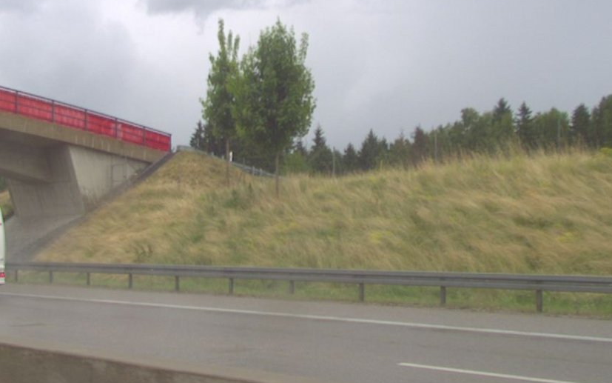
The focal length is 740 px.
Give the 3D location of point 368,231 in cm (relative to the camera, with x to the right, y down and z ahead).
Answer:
(195, 126, 2400)

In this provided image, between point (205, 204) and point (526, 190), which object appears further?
point (205, 204)

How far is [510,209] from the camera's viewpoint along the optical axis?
22379 millimetres

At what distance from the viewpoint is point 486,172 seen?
24.9 m

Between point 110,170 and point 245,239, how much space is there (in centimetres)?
1260

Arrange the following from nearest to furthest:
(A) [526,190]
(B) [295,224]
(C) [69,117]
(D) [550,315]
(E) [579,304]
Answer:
(D) [550,315] < (E) [579,304] < (A) [526,190] < (B) [295,224] < (C) [69,117]

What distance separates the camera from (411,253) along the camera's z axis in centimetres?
2220

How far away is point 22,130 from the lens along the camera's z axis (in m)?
32.2

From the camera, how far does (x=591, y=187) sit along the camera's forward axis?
72.9 feet

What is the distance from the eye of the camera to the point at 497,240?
21.0 m

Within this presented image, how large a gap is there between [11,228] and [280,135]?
13543 millimetres

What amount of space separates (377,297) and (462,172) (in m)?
6.63

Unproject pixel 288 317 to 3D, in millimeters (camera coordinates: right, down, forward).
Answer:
(-372, 2401, 14450)

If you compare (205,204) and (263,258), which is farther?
(205,204)

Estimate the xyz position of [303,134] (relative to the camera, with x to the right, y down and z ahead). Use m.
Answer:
(-0.19, -2.09, 28.45)

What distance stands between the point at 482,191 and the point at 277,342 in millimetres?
14437

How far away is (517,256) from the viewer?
19.9 meters

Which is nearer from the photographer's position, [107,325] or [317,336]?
[317,336]

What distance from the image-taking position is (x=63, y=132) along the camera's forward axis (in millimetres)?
33932

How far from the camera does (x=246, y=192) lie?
30.3 meters

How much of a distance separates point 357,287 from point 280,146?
347 inches

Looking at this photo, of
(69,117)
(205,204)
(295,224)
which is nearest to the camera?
(295,224)

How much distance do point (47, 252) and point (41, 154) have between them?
65.9ft
